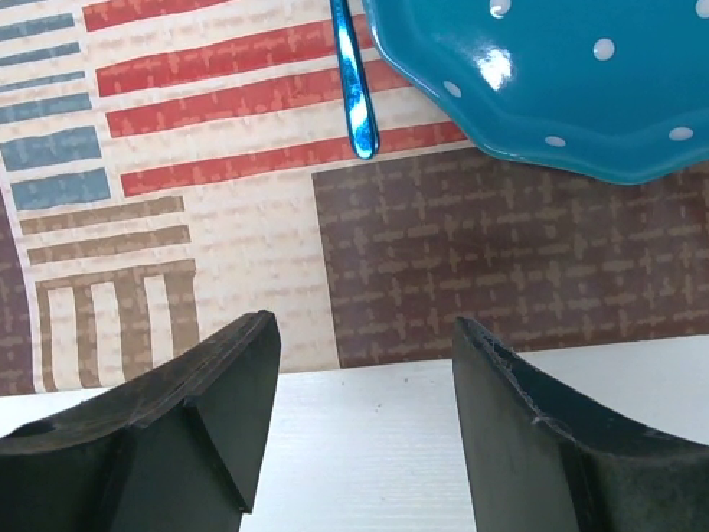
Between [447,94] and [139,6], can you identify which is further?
[139,6]

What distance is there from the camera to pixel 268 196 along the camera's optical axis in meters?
0.237

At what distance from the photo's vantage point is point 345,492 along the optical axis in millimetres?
264

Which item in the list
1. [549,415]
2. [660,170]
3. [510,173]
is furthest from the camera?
[510,173]

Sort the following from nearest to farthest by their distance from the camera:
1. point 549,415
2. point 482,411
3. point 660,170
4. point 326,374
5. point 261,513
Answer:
point 549,415, point 482,411, point 660,170, point 326,374, point 261,513

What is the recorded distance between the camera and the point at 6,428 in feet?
0.911

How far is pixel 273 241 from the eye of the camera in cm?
24.1

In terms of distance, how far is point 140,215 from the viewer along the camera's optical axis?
9.71 inches

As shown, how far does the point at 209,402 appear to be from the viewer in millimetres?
103

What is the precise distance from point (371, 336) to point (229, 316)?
0.063 metres

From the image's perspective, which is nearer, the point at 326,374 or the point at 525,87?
the point at 525,87

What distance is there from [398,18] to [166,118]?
0.340 feet

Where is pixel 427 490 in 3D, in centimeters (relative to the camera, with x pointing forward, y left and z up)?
(25.8, -3.3, -10.3)

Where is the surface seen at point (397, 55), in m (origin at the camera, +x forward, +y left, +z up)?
(0.196, -0.015, 0.074)

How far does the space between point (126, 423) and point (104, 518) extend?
0.014 metres

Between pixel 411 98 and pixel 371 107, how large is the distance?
0.64 inches

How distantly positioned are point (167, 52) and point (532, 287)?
0.176 meters

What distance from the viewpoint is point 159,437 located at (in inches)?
3.21

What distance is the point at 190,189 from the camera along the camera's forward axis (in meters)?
0.241

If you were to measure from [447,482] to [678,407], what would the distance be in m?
0.105

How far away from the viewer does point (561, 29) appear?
19.9 cm

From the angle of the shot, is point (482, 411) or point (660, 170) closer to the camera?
point (482, 411)

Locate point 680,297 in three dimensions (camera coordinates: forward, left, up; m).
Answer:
(0.220, -0.131, -0.013)
